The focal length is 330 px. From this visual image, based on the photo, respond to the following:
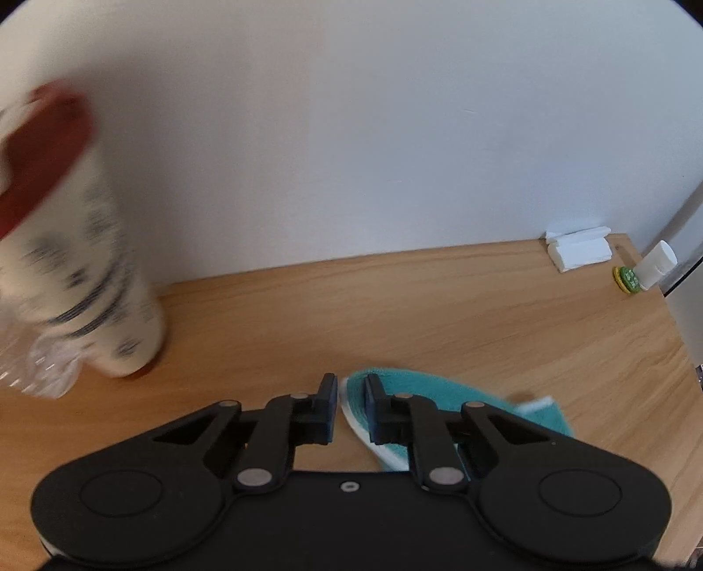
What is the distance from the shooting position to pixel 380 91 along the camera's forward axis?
0.493 ft

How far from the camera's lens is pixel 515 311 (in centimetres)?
25.9

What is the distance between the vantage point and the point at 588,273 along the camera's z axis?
304mm

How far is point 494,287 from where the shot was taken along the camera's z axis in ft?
0.884

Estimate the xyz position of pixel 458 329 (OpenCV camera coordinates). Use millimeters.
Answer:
(85, 18, 242)

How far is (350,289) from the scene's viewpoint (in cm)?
24.6

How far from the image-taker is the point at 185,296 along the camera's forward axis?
0.224m

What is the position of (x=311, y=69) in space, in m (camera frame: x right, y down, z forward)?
(-0.018, -0.115, 0.131)

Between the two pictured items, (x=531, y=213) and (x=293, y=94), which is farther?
(x=531, y=213)

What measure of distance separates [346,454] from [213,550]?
15.6 centimetres

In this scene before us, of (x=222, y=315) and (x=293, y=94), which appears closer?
(x=293, y=94)

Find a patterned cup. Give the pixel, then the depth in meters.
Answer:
[101, 281], 0.132 meters

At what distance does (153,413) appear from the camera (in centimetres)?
17.8

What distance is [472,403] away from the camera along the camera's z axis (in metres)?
0.095

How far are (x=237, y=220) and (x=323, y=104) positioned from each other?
3.72 inches

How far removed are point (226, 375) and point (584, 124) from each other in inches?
13.02

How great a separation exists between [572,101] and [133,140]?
11.29 inches

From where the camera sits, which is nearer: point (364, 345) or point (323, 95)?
point (323, 95)
